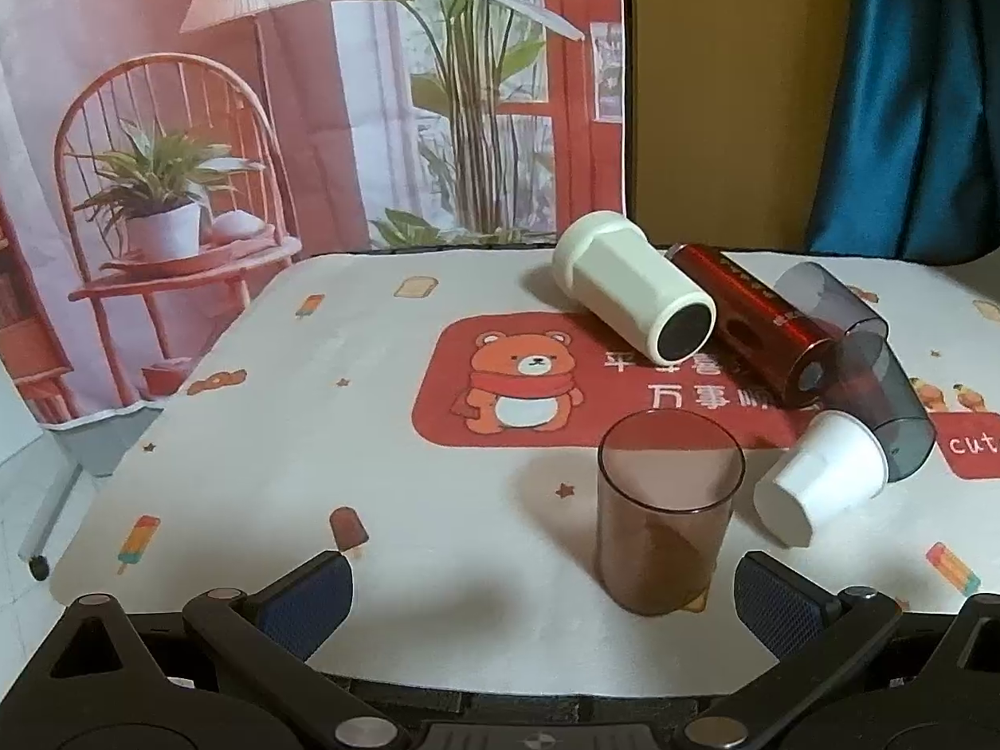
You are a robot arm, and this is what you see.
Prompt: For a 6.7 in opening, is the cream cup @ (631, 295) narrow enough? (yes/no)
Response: yes

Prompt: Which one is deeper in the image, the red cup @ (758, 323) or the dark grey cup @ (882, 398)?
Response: The red cup is the more distant one.

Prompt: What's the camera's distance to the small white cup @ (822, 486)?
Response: About 0.304 m.

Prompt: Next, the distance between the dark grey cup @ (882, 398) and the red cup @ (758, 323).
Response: I get 0.122 m.

